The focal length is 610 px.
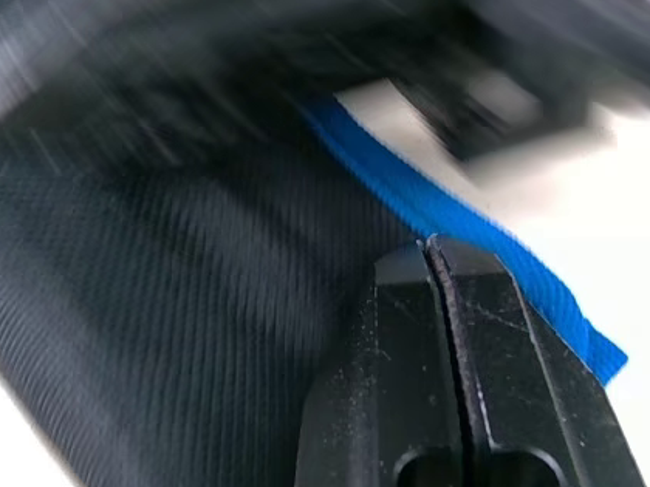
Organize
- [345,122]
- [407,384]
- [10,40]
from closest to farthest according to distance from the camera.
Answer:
[407,384]
[10,40]
[345,122]

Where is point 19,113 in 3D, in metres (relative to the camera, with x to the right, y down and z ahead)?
(-0.041, -0.018, 0.084)

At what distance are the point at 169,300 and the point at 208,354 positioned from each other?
0.010 meters

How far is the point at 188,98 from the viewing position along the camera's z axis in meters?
0.088

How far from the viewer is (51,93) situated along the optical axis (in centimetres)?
8.2

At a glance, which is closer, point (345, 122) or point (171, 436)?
point (171, 436)

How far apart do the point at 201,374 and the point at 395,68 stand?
56mm

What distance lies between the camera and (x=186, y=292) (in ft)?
0.300

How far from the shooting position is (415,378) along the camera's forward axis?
0.202ft

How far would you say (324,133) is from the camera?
11.2cm

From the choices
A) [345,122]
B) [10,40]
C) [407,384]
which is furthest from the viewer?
[345,122]

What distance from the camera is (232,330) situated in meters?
0.089

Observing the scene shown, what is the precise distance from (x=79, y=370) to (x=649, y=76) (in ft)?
0.268

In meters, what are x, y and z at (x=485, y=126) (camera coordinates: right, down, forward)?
(0.027, -0.020, 0.100)

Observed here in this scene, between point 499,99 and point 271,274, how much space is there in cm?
4.7

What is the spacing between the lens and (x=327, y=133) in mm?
113

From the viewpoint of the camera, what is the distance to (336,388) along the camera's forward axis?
65mm

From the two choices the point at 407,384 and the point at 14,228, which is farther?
the point at 14,228

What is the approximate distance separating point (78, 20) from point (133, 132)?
0.017 m

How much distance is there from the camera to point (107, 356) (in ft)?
0.277

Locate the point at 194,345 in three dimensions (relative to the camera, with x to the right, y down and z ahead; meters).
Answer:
(-0.018, 0.014, 0.086)

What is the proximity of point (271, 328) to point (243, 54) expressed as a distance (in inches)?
1.56

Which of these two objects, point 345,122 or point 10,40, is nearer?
point 10,40
